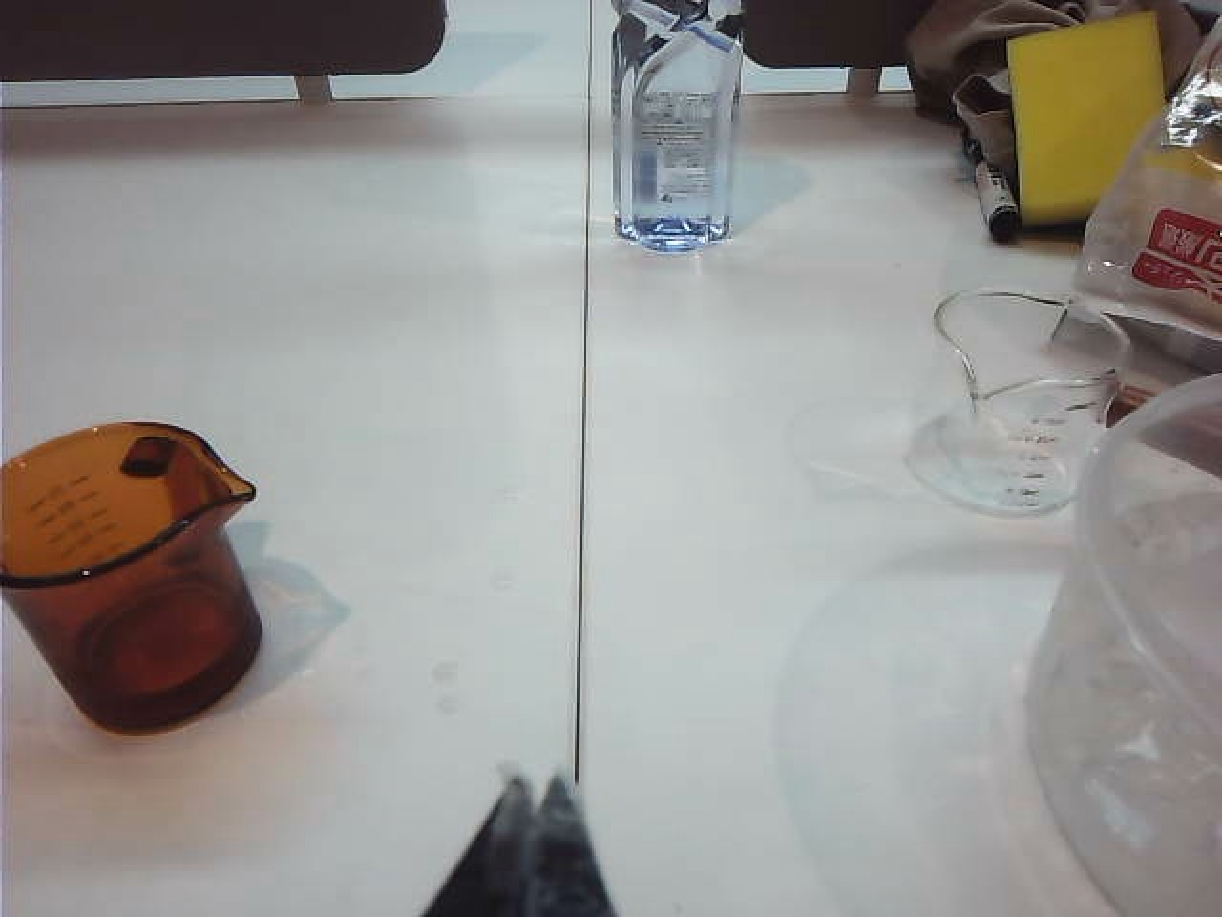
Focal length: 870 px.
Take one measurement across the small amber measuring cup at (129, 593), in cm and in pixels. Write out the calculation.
Physical size ~ 8.2 cm
Edge pixels: (122, 422), (136, 734)
Apparent size = sqrt((136 - 122)**2 + (734 - 422)**2) = 312 px
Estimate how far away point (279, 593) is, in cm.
26.8
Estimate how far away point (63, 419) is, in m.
0.339
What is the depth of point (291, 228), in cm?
47.4
